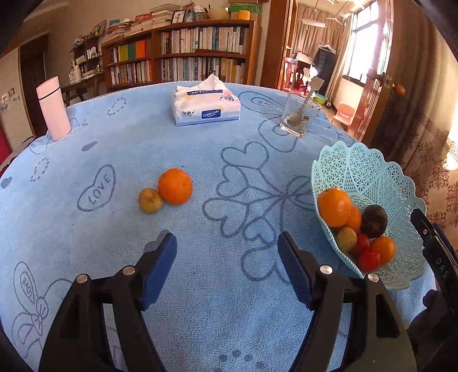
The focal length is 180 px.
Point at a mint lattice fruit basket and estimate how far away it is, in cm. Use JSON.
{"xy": [358, 169], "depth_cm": 22.1}
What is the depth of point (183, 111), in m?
0.282
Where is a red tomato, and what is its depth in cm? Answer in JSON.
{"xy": [363, 242], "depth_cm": 14.5}
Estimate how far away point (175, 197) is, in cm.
17.9
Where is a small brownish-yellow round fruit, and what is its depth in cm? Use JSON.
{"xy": [150, 200], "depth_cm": 17.1}
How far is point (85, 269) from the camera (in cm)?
12.4
